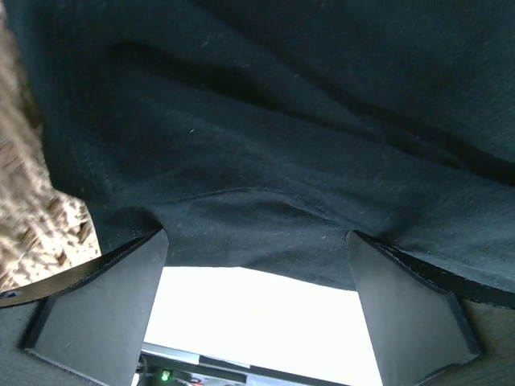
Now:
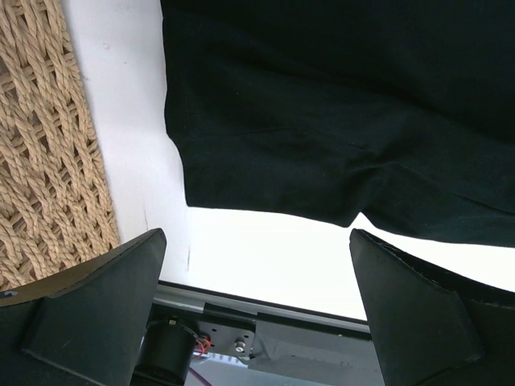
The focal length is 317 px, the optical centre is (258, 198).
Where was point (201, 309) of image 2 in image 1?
[195, 361]
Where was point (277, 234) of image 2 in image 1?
[289, 342]
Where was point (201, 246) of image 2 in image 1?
[208, 335]
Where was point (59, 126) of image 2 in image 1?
hidden
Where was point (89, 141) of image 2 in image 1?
hidden
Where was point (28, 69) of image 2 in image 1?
hidden
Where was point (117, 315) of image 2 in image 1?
on the gripper
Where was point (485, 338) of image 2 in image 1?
on the gripper
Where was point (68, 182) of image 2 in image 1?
hidden
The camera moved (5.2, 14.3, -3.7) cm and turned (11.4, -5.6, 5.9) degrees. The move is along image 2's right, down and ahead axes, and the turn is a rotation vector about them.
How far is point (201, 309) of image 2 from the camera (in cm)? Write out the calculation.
Match in image 1: (195, 361)
Lens distortion: small
With the camera's turn undone = (195, 361) rotated by (-11.4, 5.6, -5.9) degrees = (243, 453)
Shift in y = 453 − 309 = 144 px
Pixels from centre = 453 − 198 = 255 px
Depth = (focal length × move down − pixels from centre × move ahead) / shift = (317 × 14.3 − 255 × (-3.7)) / 144 = (4533.1 − (-943.5)) / 144 = 5476.6 / 144 = 38.0 cm
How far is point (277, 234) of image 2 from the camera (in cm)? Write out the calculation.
Match in image 1: (289, 342)
Lens distortion: small
With the camera's turn undone = (289, 342) rotated by (-11.4, 5.6, -5.9) degrees = (347, 424)
Shift in y = 424 − 234 = 190 px
Pixels from centre = 424 − 198 = 226 px
Depth = (focal length × move down − pixels from centre × move ahead) / shift = (317 × 14.3 − 226 × (-3.7)) / 190 = (4533.1 − (-836.2)) / 190 = 5369.3 / 190 = 28.3 cm
